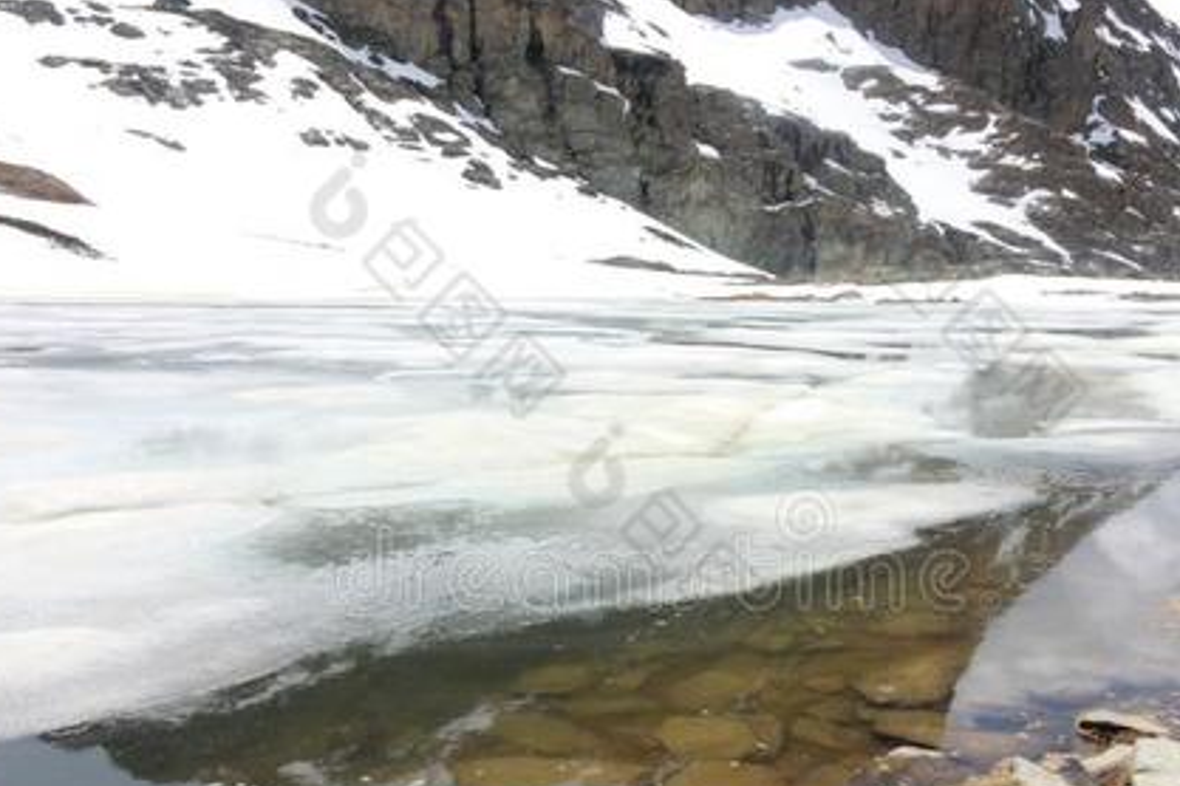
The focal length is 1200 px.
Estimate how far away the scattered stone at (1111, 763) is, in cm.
569.1
